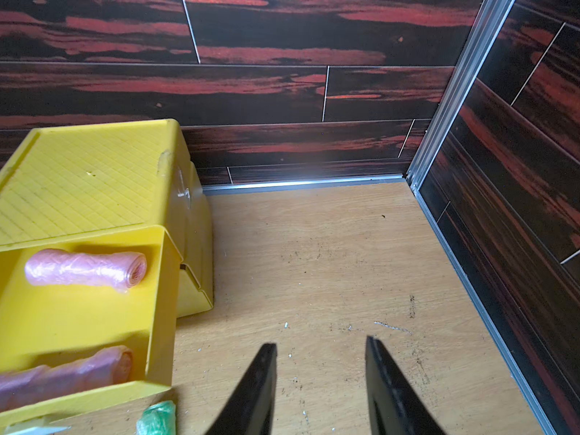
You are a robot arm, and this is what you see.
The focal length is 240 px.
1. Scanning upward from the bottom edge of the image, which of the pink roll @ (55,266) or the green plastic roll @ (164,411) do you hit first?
The green plastic roll
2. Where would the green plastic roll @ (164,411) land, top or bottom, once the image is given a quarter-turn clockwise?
Top
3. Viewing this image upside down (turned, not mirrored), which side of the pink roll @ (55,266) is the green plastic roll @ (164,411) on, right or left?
Left
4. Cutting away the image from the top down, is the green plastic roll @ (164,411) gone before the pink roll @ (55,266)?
No
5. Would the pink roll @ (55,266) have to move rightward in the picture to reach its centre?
Yes
